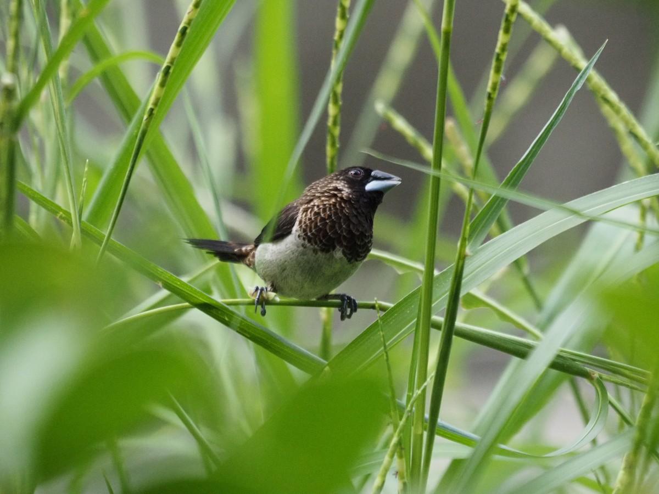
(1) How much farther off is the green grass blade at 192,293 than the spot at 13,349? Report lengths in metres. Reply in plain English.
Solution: by 0.169 meters
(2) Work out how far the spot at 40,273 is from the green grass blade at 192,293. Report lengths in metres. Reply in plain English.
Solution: About 0.169 meters, straight-line.
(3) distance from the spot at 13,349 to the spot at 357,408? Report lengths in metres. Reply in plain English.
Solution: That's roughly 0.086 meters.
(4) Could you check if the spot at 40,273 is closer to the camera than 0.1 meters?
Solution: No.
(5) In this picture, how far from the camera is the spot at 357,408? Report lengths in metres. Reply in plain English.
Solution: About 0.250 meters.
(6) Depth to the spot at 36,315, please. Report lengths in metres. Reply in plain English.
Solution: Close to 0.252 meters.
